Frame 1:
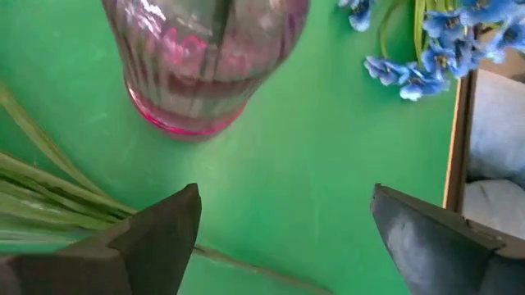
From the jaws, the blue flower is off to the right as seen in the photo.
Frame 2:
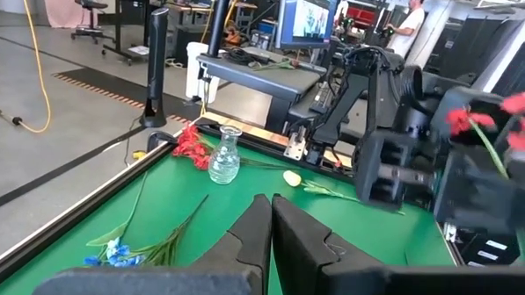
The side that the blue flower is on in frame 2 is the left.
